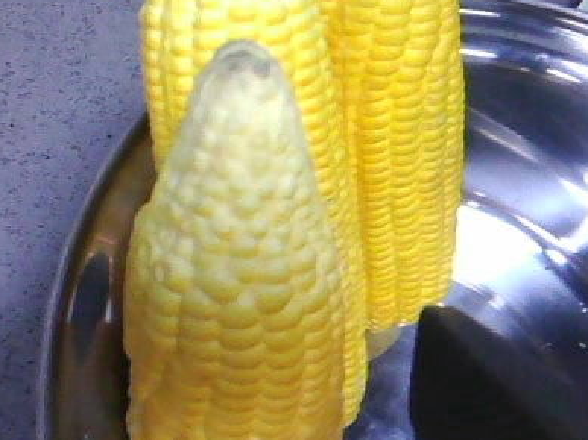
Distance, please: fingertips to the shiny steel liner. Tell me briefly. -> Something like 214 millimetres.
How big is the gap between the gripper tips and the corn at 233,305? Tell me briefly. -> approx 12 millimetres
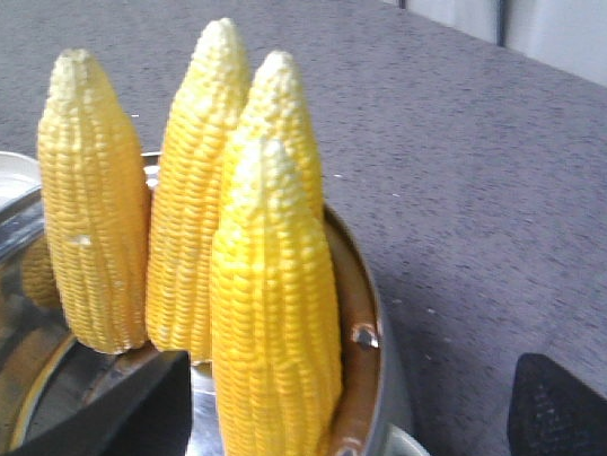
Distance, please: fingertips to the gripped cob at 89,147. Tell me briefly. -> Something like 175 millimetres.
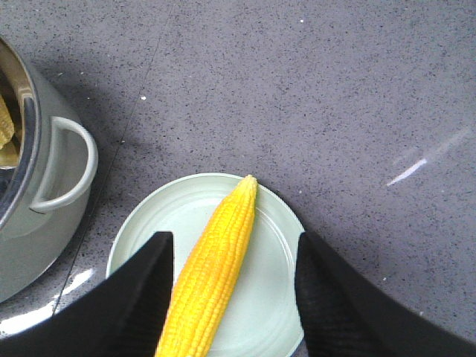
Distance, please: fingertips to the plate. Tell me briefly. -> Something like 265 millimetres.
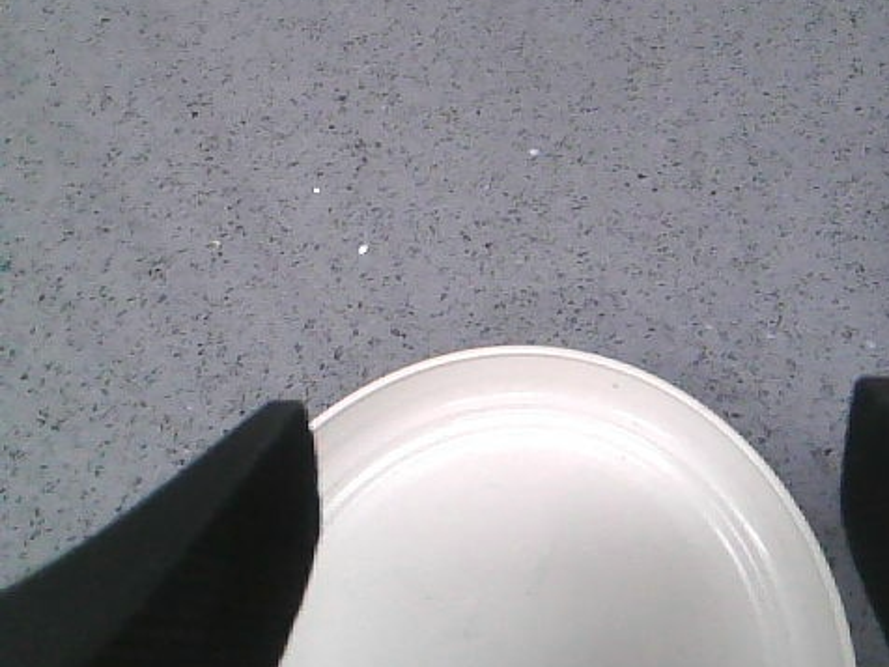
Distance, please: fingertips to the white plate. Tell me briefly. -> Something like 200 millimetres.
